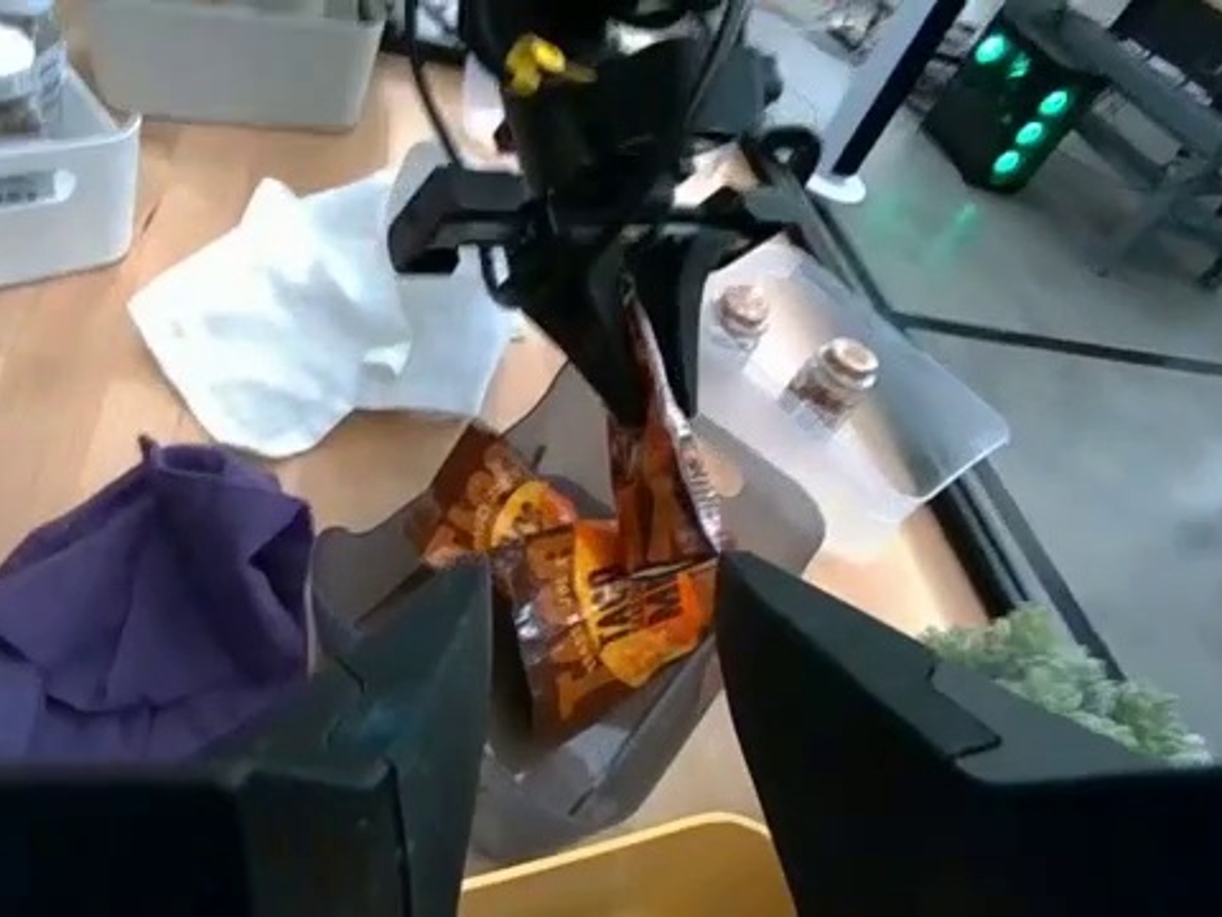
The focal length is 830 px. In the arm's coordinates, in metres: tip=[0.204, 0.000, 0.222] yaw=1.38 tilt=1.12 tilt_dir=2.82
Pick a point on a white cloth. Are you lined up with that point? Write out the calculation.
White cloth: pixel (294, 334)
Spot straight below the gripper: below the picture
Offset right in the picture ≈ -0.076 m
Offset up in the picture ≈ 0.287 m
Picture right, in the arm's axes = (cos(yaw), sin(yaw)) = (cos(1.38), sin(1.38)) = (0.190, 0.982)
Picture up, in the arm's axes = (-sin(yaw), cos(yaw)) = (-0.982, 0.190)
Move = offset right × picture right + offset up × picture up = -0.076 × (0.190, 0.982) + 0.287 × (-0.982, 0.190) = (-0.296, -0.020) m
Goal = tip + move = (0.204, 0.000) + (-0.296, -0.020) = (-0.092, -0.020) m
Length of the move = √((-0.296)² + (-0.020)²) = 0.297 m
Lined up (within 0.02 m)? 0.297 ≥ 0.02, so no
